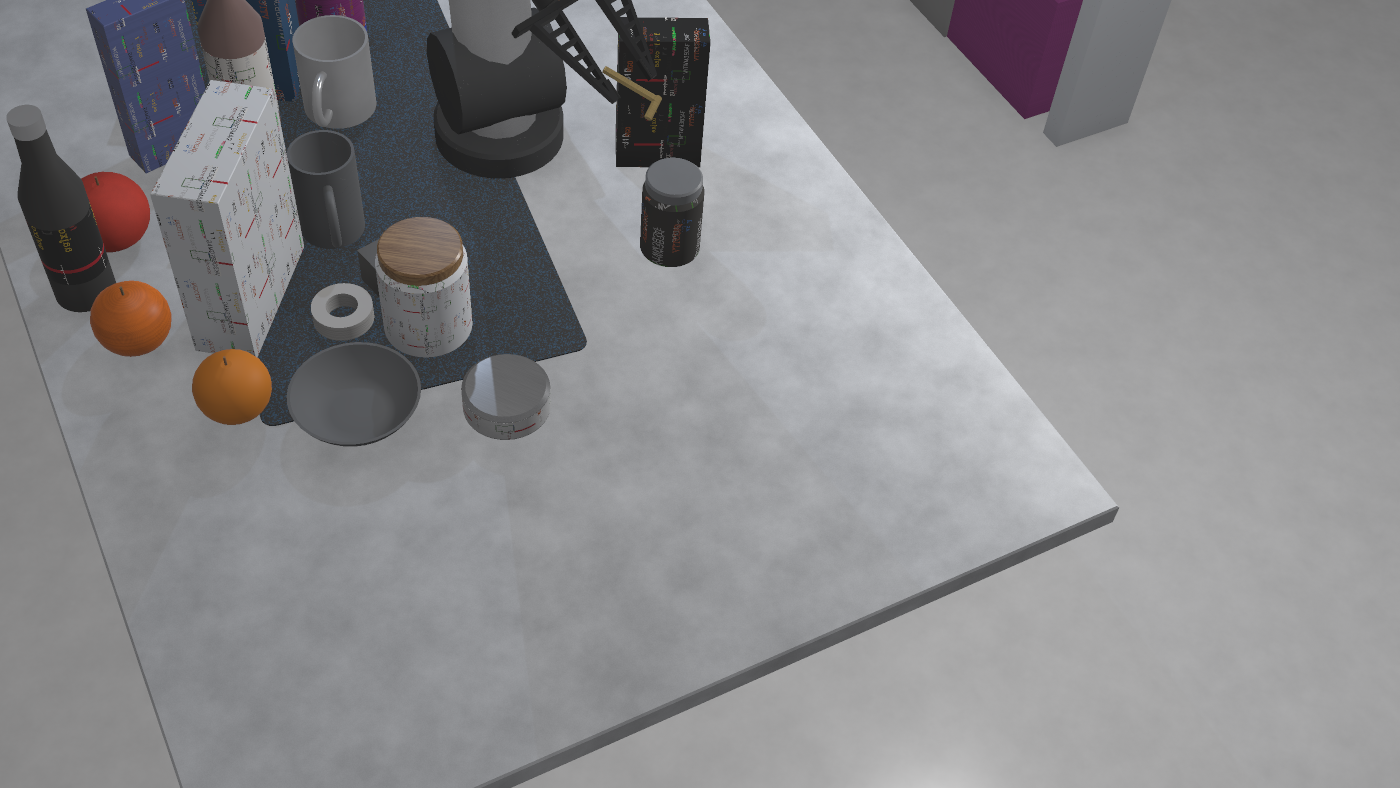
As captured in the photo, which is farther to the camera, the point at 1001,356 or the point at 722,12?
the point at 722,12

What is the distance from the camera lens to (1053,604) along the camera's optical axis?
8.175ft

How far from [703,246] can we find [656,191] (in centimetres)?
12.2

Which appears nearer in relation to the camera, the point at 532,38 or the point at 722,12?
the point at 532,38

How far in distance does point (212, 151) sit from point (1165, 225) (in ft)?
6.99

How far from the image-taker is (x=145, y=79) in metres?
1.62

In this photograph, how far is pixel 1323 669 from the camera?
8.026 ft

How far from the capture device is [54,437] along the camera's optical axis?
2.58 metres

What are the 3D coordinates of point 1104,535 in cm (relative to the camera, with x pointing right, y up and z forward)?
(66.8, -23.4, 258.3)

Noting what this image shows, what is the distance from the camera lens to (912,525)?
57.71 inches

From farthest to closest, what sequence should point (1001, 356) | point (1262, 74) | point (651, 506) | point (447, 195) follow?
point (1262, 74)
point (1001, 356)
point (447, 195)
point (651, 506)

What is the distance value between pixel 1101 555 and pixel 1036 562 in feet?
0.37

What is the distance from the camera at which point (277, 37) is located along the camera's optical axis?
1.71m

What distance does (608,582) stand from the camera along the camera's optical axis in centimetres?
140.6

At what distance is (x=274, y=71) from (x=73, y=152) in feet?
0.77

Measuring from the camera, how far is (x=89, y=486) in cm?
143.7

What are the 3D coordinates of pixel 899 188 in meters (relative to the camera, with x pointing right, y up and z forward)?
(0.393, 0.405, 3.080)

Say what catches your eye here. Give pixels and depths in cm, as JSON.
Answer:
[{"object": "box", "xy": [148, 72], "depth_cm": 161.3}]
